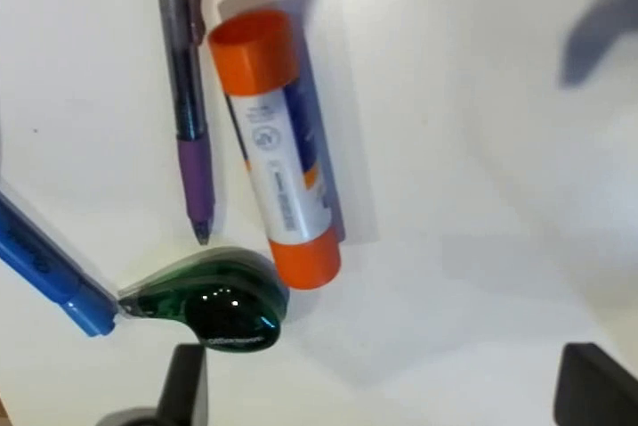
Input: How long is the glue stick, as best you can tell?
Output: 10.7 cm.
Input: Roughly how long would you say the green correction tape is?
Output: 6.1 cm.
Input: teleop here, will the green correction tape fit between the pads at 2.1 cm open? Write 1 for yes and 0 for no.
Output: 0
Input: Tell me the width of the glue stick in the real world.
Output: 2.6 cm.
